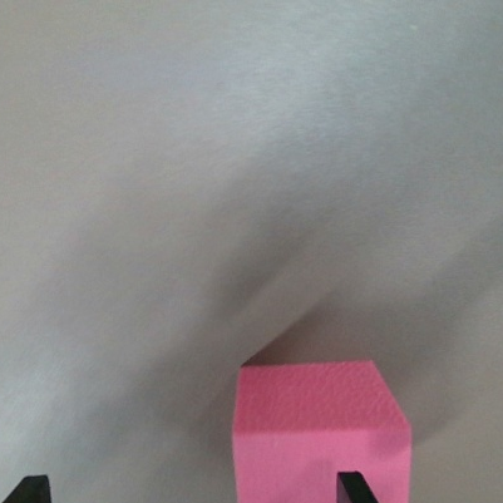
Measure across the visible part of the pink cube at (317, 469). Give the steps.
True span: about 5.8 cm
Endpoints: (236, 473), (408, 465)
Apparent span = sqrt((408 - 236)^2 + (473 - 465)^2) = 172 px
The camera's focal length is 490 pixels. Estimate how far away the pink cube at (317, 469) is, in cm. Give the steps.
Distance = focal length * true span / apparent span = 490 * 5.8 / 172 = 16.5 cm
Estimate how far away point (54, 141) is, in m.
0.200
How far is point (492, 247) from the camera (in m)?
0.200
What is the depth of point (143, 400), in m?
0.230
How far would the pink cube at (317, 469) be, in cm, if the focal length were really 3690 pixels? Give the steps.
Distance = focal length * true span / apparent span = 3690 * 5.8 / 172 = 124.4 cm
